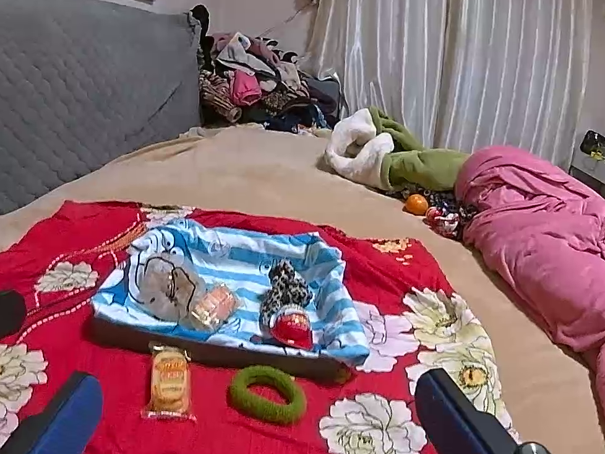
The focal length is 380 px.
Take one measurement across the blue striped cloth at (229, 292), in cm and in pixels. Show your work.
Actual size ≈ 33.1 cm
Opposite edges: (107, 279), (356, 307)
Apparent size = √((356 − 107)² + (307 − 279)²) = 251 px
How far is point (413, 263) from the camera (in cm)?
64.5
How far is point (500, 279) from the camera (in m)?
0.682
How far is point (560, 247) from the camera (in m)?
0.567
